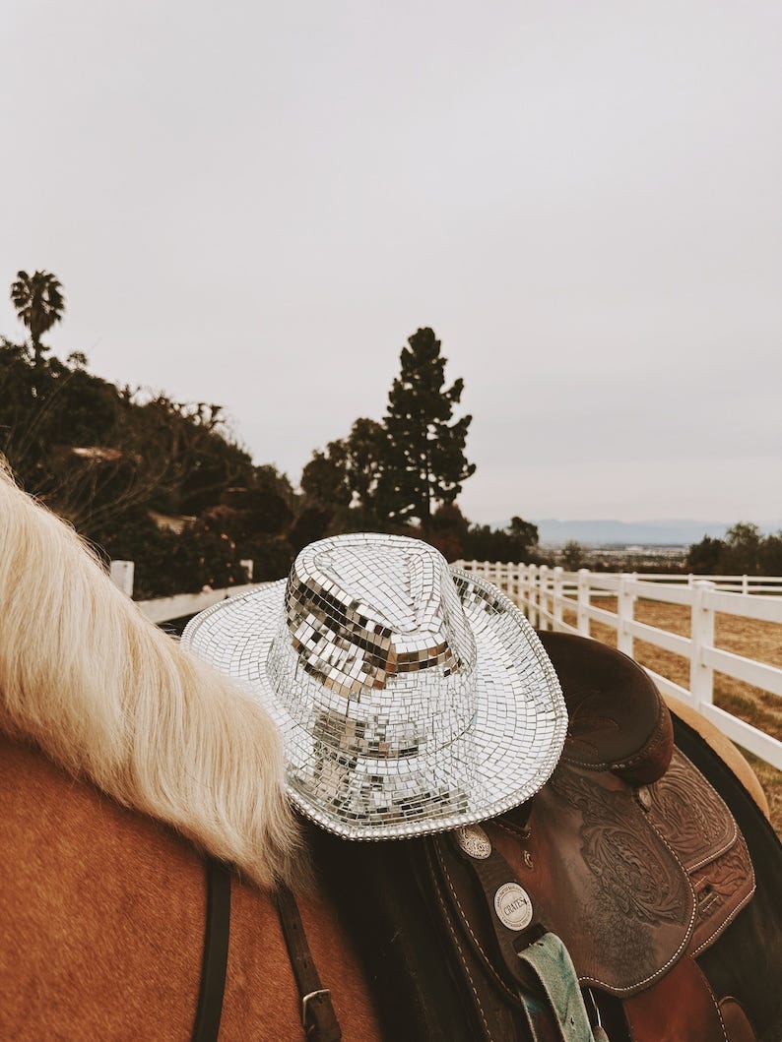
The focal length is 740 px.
- ok so the saddle seat at (610, 710) and the hat crown, which one is further away from the camera in this shot
- The saddle seat, I'd say.
- The mirrored hat brim — real length? Give it in cm.
- Around 35.4 cm long.
- Does the width of the disco ball cowboy hat exceed 20 cm? (Y/N)
- Y
- Kindly provide the distance between the mirrored hat brim at (421, 775) and the disco ball cowboy hat at (392, 687). Give it in cm.
- ~7.9 cm
- Is the hat crown's width under 30 cm? (Y/N)
- Y
